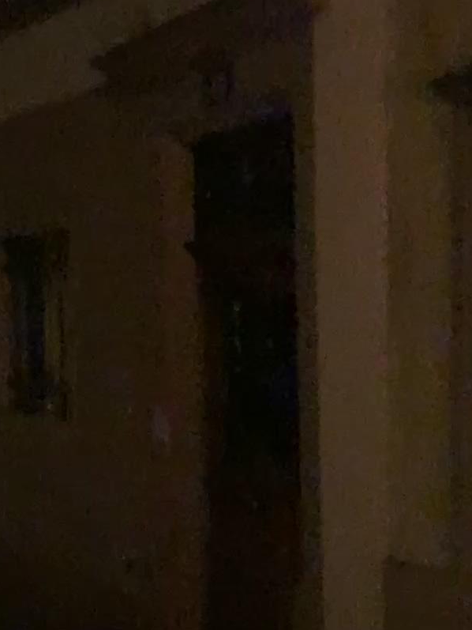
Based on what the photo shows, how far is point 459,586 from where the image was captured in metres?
4.26

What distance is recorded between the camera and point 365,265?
15.2 ft

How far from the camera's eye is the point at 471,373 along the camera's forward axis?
4.26 m

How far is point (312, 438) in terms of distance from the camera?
15.7 feet

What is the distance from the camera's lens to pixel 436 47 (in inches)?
169

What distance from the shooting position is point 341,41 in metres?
4.66

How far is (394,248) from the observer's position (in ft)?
14.4
